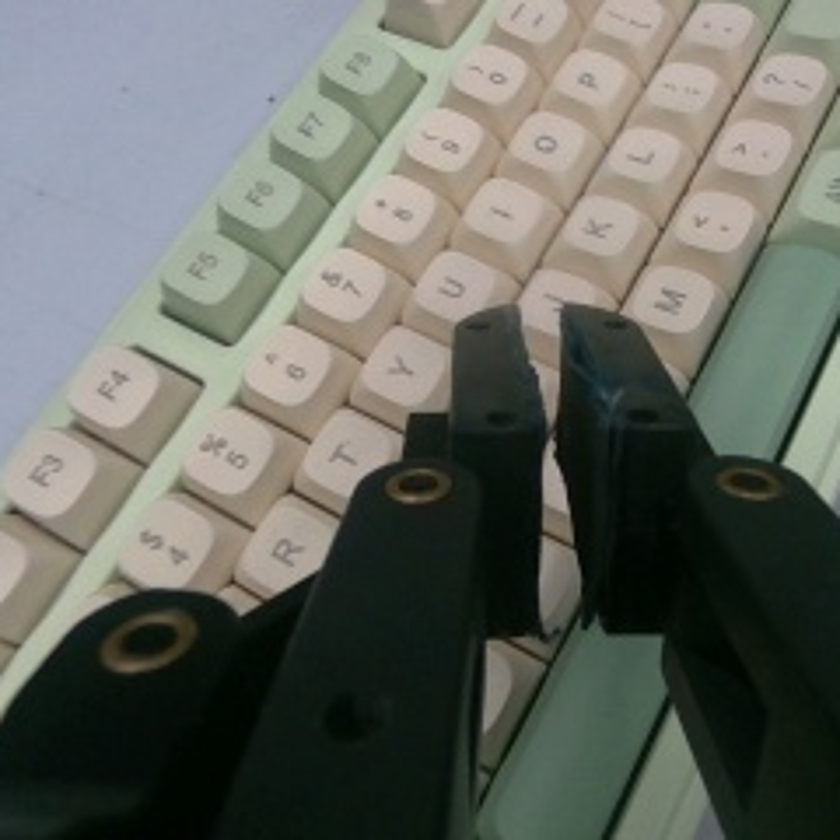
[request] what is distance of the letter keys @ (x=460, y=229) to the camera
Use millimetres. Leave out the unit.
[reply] 149
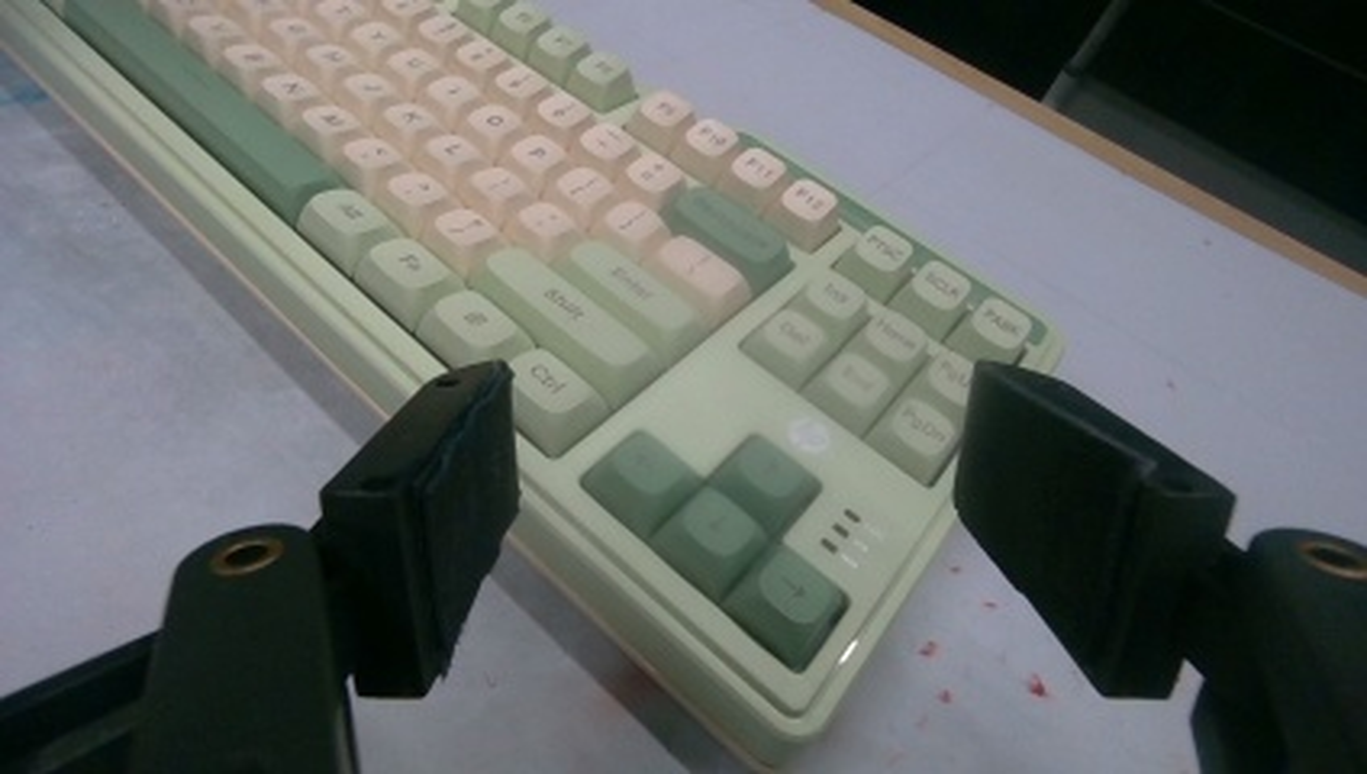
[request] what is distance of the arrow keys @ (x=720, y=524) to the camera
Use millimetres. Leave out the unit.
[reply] 139
